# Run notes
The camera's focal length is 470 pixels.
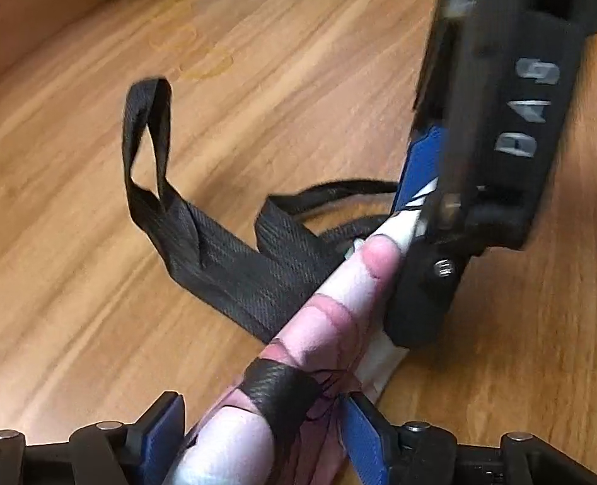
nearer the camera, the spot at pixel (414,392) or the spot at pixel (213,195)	the spot at pixel (414,392)
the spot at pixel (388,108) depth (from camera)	0.37 meters
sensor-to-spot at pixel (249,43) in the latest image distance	0.43 meters
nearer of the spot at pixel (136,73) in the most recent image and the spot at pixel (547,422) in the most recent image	the spot at pixel (547,422) in the most recent image
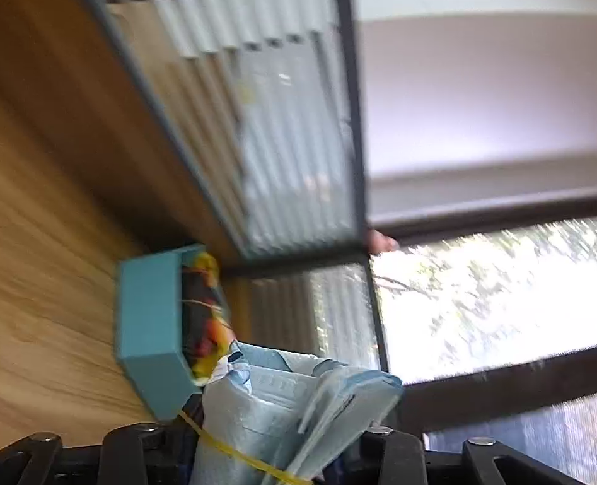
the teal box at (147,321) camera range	0.59 meters
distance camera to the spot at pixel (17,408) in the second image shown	0.35 meters
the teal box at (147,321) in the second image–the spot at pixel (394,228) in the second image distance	1.46 meters
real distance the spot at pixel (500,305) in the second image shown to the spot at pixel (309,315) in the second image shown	1.29 meters
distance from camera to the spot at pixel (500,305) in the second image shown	1.82 meters
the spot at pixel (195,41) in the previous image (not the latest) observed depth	0.44 meters
